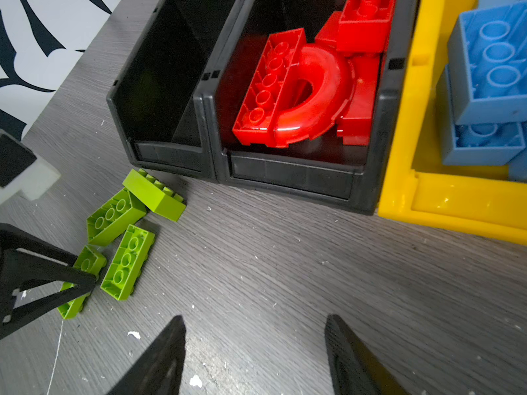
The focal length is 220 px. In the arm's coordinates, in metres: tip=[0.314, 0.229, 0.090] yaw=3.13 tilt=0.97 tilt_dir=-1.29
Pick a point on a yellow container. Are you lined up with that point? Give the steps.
Yellow container: pixel (467, 199)
Going straight down, the gripper lands at: (298, 319)
Error right in the picture ≈ 0.100 m
Error up in the picture ≈ 0.051 m
Picture right, in the arm's axes = (cos(yaw), sin(yaw)) = (cos(3.13), sin(3.13)) = (-1.000, 0.012)
Picture up, in the arm's axes = (-sin(yaw), cos(yaw)) = (-0.012, -1.000)
Move = error right * picture right + error up * picture up = 0.100 * (-1.000, 0.012) + 0.051 * (-0.012, -1.000) = (-0.101, -0.050) m
Target = tip + move = (0.314, 0.229) + (-0.101, -0.050) = (0.213, 0.179) m
Distance to move = sqrt((-0.101)^2 + (-0.050)^2) = 0.113 m
Lined up (within 0.02 m)? 0.113 >= 0.02, so no
